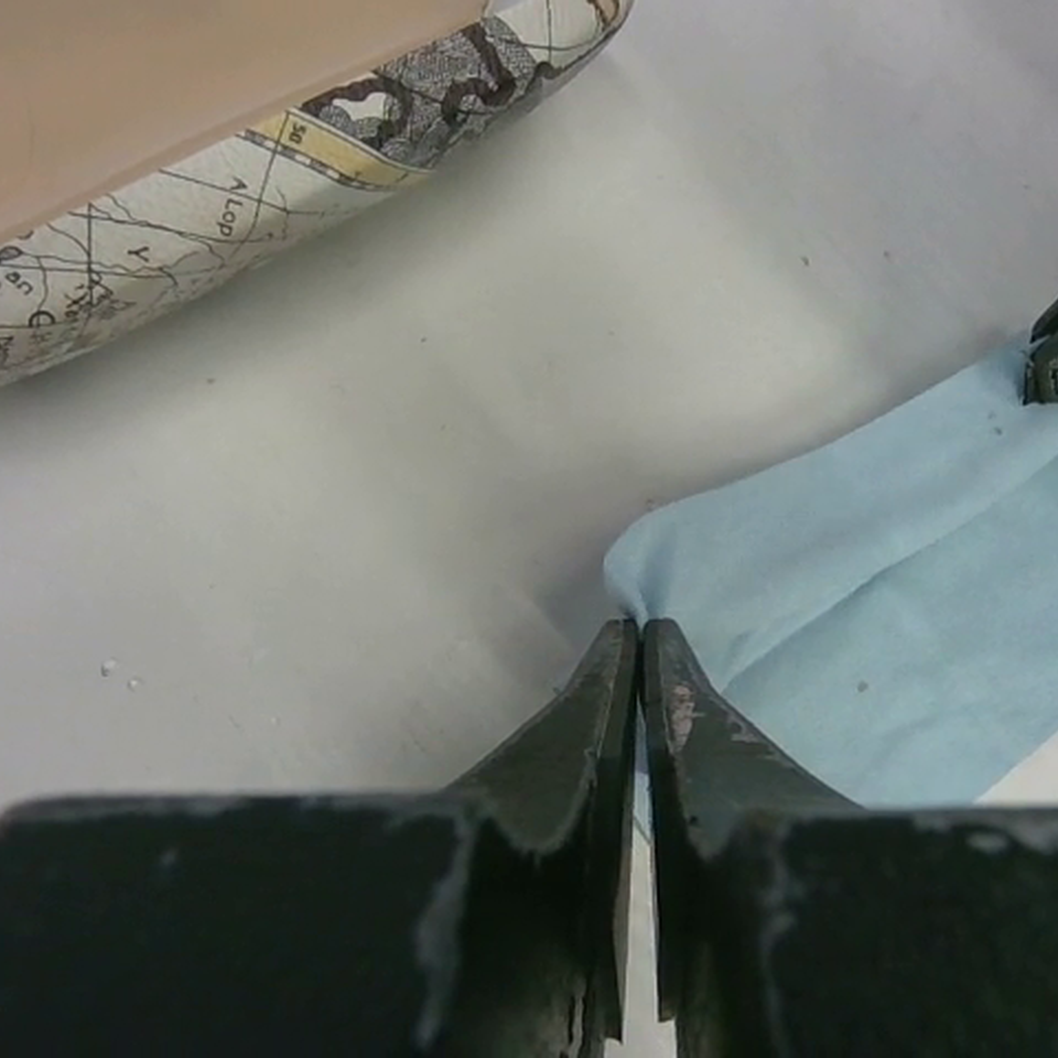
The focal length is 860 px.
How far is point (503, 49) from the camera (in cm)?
13.9
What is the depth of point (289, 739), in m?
0.154
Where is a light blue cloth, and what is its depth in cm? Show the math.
Position in the image: (915, 594)
Edge pixels: (818, 452), (1015, 763)
Apparent size = √((1015 − 818)² + (763 − 452)²) = 368 px
Actual size ≈ 7.5 cm
Depth = focal length × actual size ÷ apparent size = 860 × 7.5 ÷ 368 = 17.5 cm
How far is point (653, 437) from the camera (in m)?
0.181
